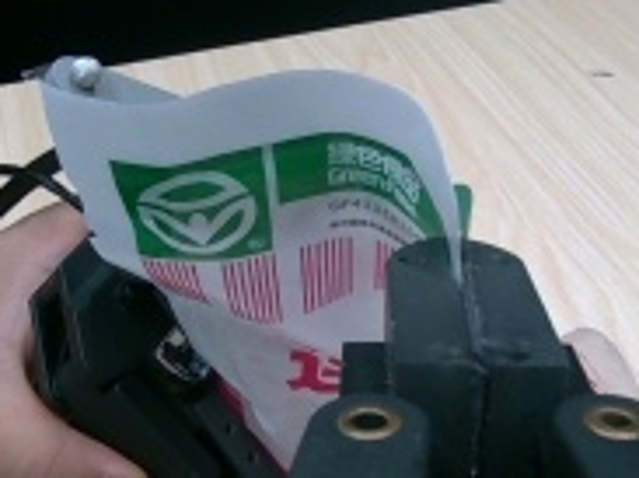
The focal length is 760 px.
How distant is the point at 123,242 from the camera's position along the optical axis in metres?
0.154

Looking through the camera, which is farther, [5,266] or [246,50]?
[246,50]

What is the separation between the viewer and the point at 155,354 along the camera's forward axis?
0.194 m

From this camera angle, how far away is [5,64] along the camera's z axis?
4.204ft

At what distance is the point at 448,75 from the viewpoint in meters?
0.473

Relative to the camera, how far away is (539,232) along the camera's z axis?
0.366 metres

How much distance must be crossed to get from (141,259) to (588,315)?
9.10 inches

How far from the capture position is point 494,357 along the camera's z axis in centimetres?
8.0

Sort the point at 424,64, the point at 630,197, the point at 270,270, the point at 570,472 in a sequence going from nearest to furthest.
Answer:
the point at 570,472, the point at 270,270, the point at 630,197, the point at 424,64

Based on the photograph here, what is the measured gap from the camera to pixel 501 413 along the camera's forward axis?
80 millimetres

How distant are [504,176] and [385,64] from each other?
127 millimetres

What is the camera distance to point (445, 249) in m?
0.117

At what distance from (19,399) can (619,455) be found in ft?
0.563

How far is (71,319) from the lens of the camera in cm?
19.1

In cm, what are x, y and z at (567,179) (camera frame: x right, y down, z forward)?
(13.2, -3.2, 39.5)

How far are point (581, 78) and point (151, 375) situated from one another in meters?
0.373

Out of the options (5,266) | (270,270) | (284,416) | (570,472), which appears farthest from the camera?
(5,266)

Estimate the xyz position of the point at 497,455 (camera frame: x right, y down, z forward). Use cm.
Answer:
(1.9, 2.4, 8.1)

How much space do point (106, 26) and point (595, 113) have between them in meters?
1.010

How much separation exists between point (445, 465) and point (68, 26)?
130.1 centimetres

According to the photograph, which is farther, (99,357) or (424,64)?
(424,64)

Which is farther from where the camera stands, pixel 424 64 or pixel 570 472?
pixel 424 64

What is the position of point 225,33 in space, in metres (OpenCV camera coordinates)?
(-0.158, -0.352, 1.323)
